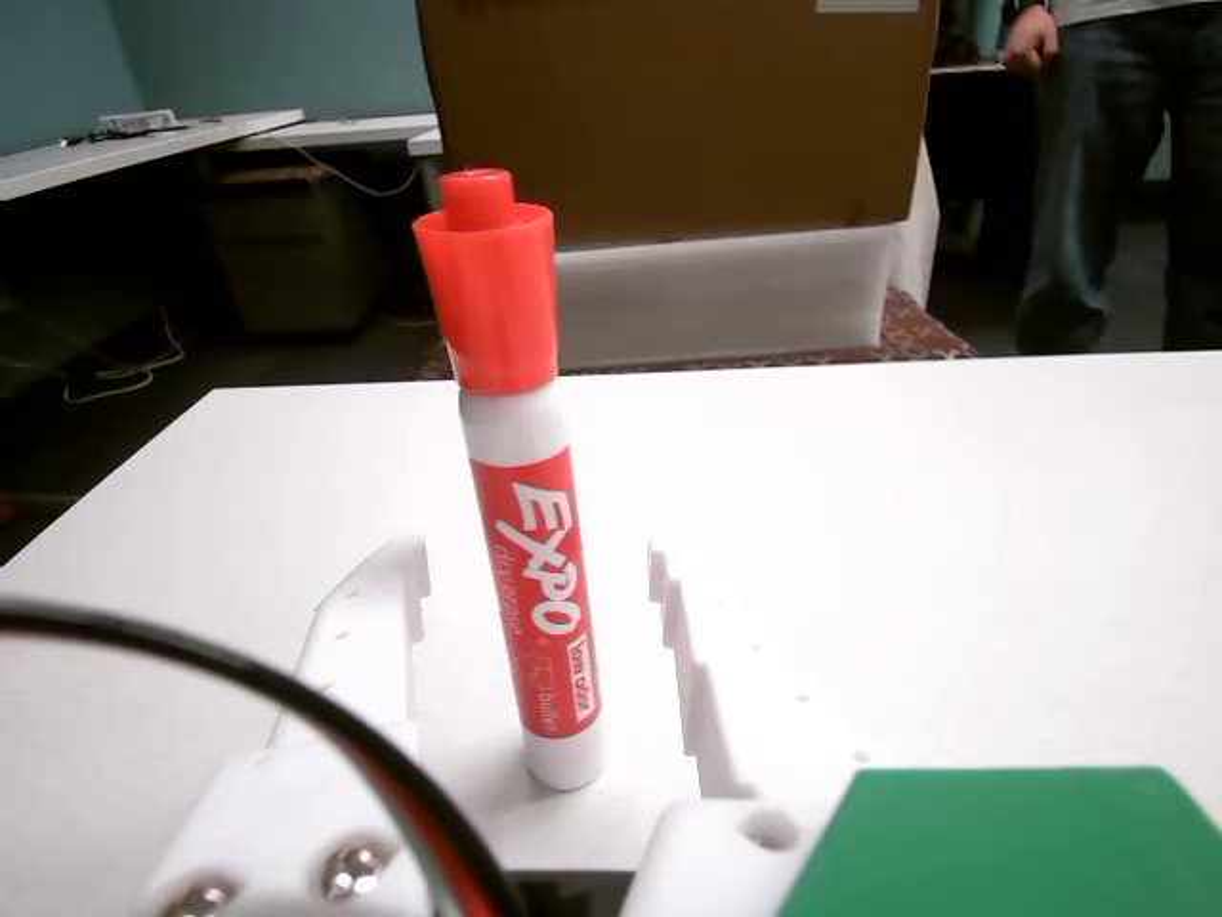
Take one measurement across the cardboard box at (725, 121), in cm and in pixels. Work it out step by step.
Physical span ≈ 38.9 cm
Endpoints: (442, 121), (921, 121)
Span in pixels = 921 − 442 = 479 px
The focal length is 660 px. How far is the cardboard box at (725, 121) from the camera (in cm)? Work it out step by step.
Depth = focal length × physical span / span in pixels = 660 × 38.9 / 479 = 53.6 cm
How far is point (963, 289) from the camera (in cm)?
235.4
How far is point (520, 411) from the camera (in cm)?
9.0
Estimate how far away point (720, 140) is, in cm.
54.7
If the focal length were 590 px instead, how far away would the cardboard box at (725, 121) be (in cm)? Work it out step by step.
Depth = focal length × physical span / span in pixels = 590 × 38.9 / 479 = 47.9 cm
